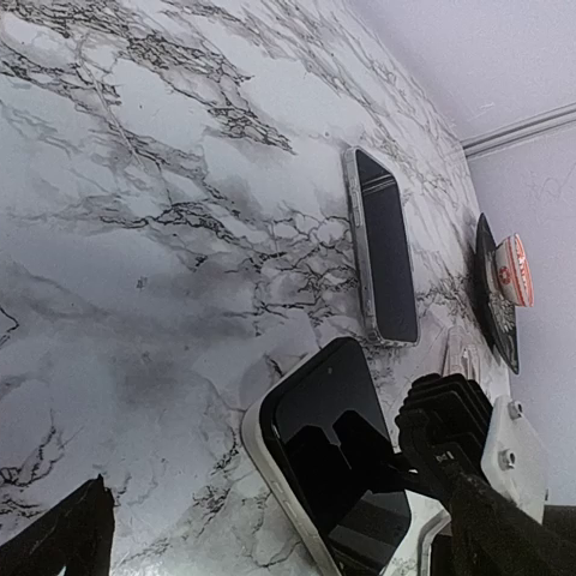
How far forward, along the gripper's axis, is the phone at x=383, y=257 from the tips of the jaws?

Roughly 8.1 inches

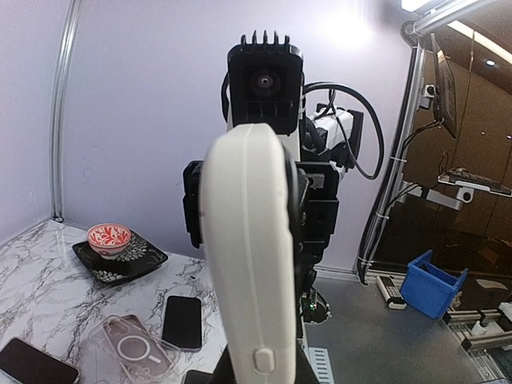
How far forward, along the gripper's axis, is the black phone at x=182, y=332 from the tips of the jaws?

Roughly 9.0 inches

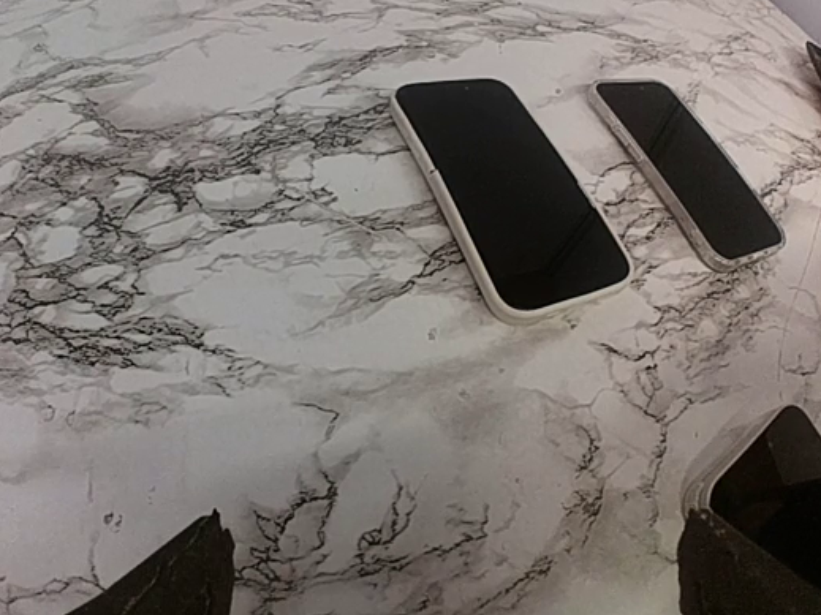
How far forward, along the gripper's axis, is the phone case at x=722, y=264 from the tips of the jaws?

Roughly 7.1 inches

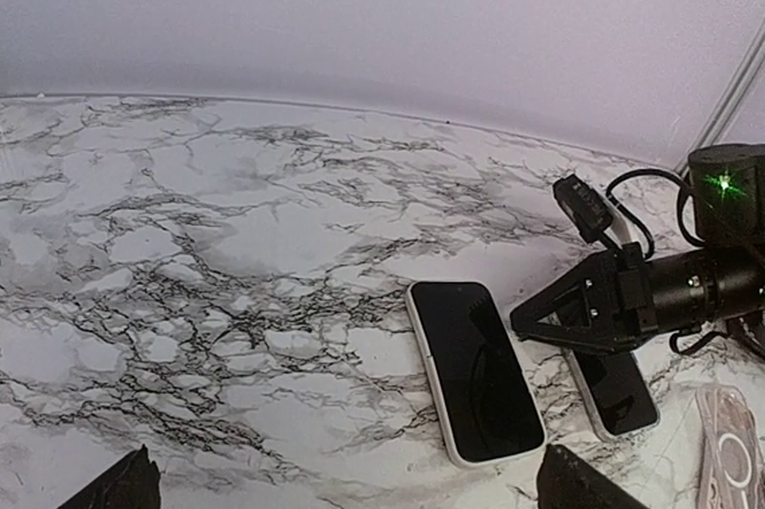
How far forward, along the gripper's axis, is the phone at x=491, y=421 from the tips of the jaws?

Roughly 5.6 inches

